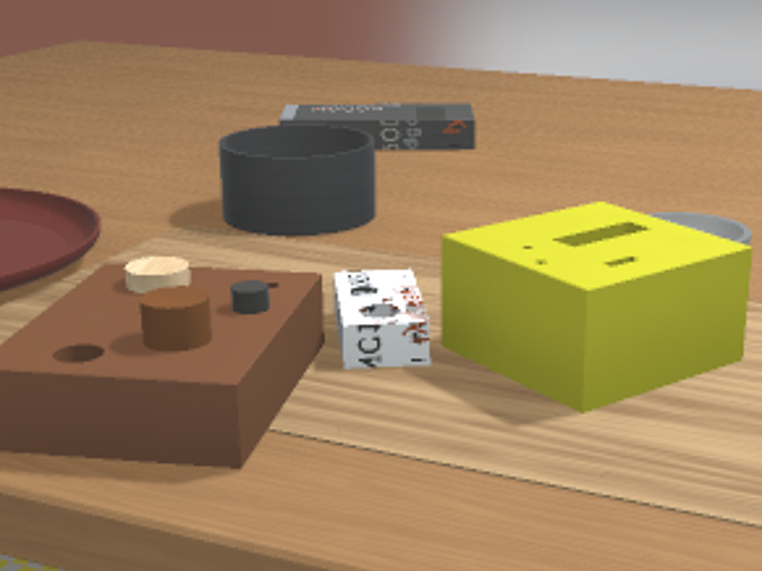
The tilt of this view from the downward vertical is 71 deg.
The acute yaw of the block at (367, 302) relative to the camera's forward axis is 5 deg.
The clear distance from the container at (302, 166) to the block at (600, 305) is 17.8 centimetres.
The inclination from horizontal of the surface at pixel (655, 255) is 1 deg.
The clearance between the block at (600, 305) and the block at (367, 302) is 0.8 centimetres.
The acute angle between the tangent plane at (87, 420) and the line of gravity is 0 deg.
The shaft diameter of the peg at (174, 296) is 2.6 centimetres.
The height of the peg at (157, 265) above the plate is 0.8 centimetres.
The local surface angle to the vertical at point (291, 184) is 0 deg.
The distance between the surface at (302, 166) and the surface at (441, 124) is 23.5 centimetres.
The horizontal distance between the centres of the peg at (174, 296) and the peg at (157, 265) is 6.9 centimetres.
